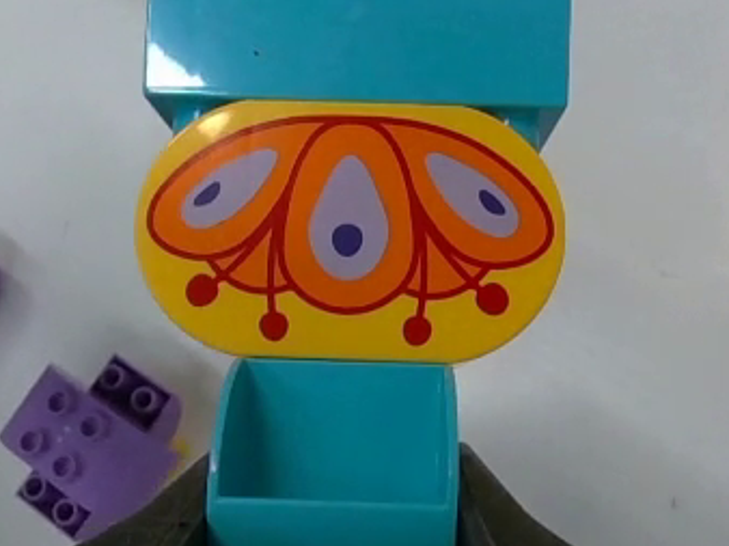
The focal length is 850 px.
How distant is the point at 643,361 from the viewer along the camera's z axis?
1.020 ft

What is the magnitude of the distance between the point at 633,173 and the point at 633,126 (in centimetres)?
2.1

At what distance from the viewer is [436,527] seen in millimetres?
106

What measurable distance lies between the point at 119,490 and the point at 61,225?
5.96 inches

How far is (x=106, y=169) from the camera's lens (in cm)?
39.2

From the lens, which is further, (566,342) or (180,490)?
(566,342)

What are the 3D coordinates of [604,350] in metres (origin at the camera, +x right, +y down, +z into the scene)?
(0.090, 0.029, 0.315)

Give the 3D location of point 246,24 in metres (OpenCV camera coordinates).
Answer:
(-0.017, -0.036, 0.127)

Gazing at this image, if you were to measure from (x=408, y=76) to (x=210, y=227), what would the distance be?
3.6cm

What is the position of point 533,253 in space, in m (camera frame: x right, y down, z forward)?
(0.024, -0.003, 0.123)

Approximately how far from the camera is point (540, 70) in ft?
0.415

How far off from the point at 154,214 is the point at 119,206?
0.888ft

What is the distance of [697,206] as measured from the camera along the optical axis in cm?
32.8

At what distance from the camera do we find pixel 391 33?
0.126 m

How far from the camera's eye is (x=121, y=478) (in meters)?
0.281

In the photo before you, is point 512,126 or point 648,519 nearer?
point 512,126

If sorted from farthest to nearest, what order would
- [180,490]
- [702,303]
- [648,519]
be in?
[702,303] → [648,519] → [180,490]

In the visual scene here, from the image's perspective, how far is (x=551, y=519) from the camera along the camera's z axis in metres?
0.297

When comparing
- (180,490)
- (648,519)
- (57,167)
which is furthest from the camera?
(57,167)

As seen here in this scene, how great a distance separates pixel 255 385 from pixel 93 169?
298mm

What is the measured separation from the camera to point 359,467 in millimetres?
120

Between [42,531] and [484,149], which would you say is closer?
[484,149]

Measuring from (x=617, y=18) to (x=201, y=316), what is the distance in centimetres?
29.6
